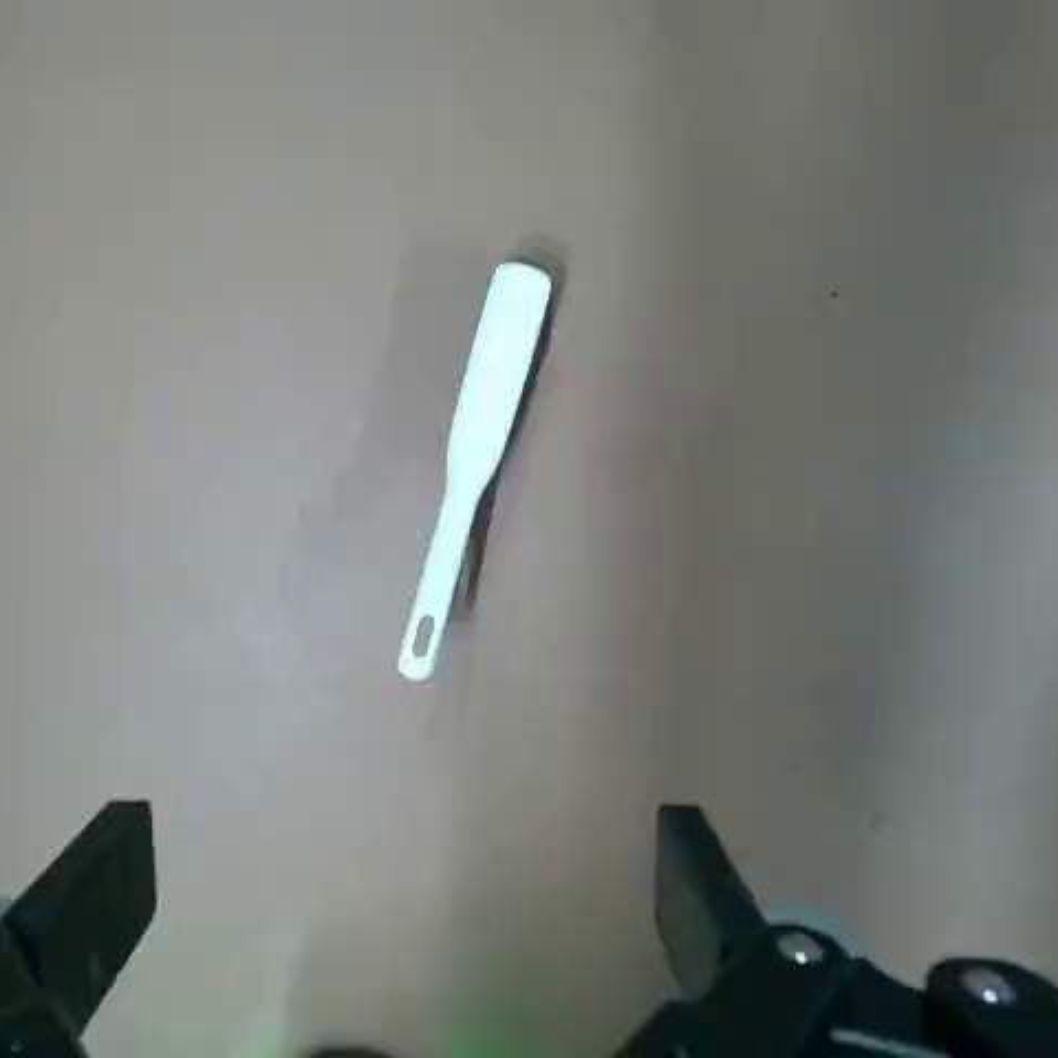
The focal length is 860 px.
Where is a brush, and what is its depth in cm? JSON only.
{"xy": [470, 468], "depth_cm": 57.2}
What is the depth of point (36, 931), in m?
0.11
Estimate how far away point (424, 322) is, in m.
0.60
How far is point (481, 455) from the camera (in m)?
0.57
